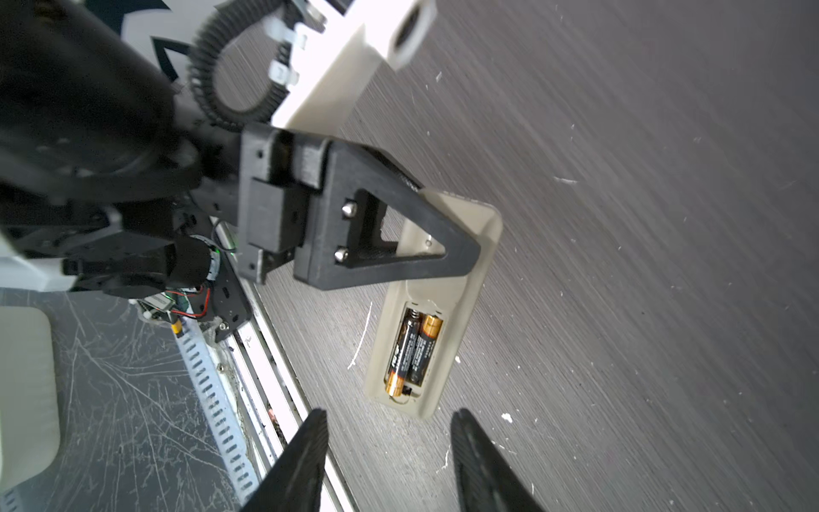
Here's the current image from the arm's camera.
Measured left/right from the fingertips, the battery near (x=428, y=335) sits 2.2 cm right.
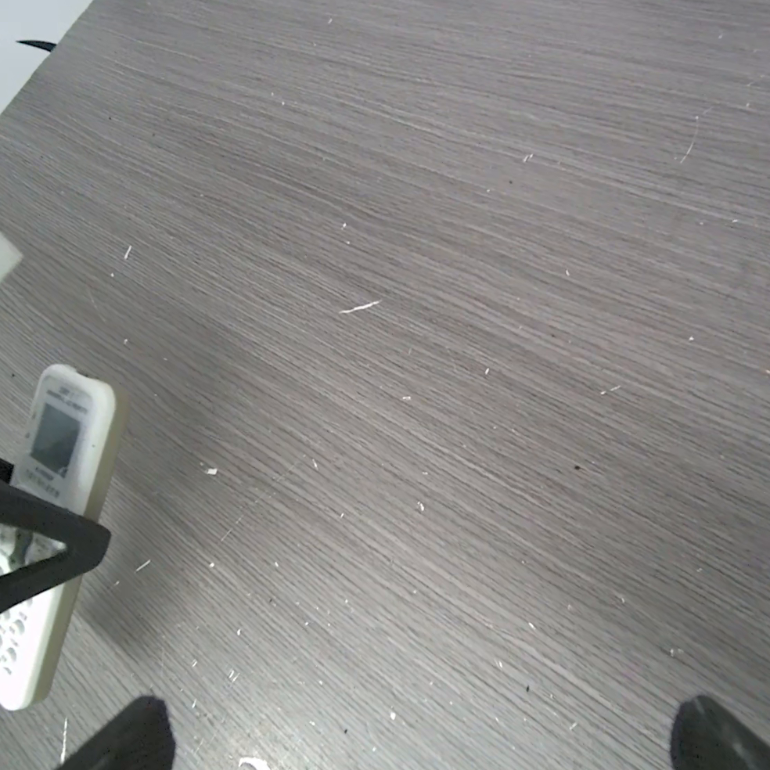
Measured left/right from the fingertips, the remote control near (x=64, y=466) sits 14.4 cm left.
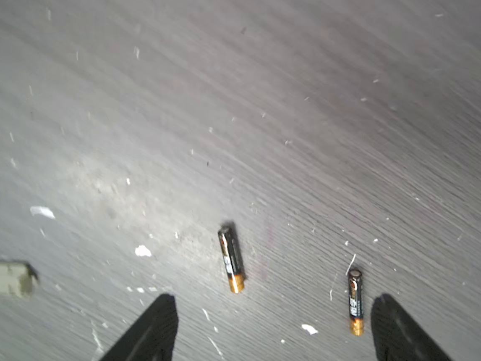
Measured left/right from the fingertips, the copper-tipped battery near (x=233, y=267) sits 2.8 cm left.
